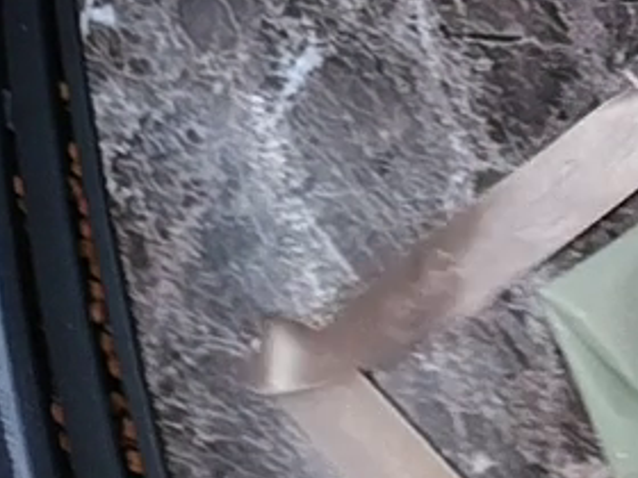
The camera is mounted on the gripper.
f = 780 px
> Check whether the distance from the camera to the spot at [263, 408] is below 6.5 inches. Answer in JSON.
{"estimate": false}
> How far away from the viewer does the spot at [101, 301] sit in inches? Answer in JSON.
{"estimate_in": 10.6}
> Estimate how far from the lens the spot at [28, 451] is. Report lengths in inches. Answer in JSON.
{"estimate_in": 10.4}
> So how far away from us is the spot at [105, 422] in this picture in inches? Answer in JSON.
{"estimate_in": 10.2}
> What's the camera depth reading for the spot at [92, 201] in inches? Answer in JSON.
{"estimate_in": 10.9}
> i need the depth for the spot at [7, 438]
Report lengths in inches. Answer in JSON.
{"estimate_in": 10.6}
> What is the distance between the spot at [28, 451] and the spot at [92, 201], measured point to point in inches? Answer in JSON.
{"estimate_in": 3.7}
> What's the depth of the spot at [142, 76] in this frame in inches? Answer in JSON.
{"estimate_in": 10.9}
